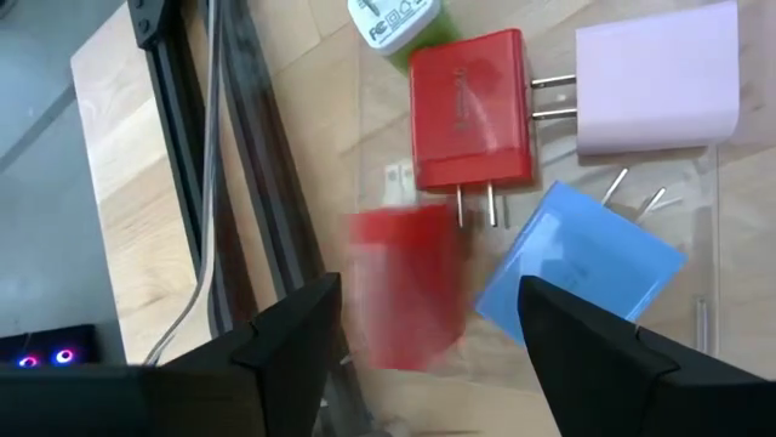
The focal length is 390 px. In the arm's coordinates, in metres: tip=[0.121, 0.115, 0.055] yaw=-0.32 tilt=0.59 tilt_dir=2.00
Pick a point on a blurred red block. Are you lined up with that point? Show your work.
Blurred red block: pixel (406, 285)
Going straight down, the gripper lands at: (482, 275)
Error right in the picture ≈ -0.022 m
Error up in the picture ≈ -0.002 m
Picture right, in the arm's axes = (cos(yaw), sin(yaw)) = (cos(-0.32), sin(-0.32)) = (0.949, -0.315)
Picture up, in the arm's axes = (-sin(yaw), cos(yaw)) = (0.315, 0.949)
Move = error right × picture right + error up × picture up = -0.022 × (0.949, -0.315) + (-0.002) × (0.315, 0.949) = (-0.022, 0.005) m
New position = tip + move = (0.121, 0.115) + (-0.022, 0.005) = (0.099, 0.120) m
Length of the move = √((-0.022)² + 0.005²) = 0.023 m
Lined up (within 0.02 m)? 0.023 ≥ 0.02, so no
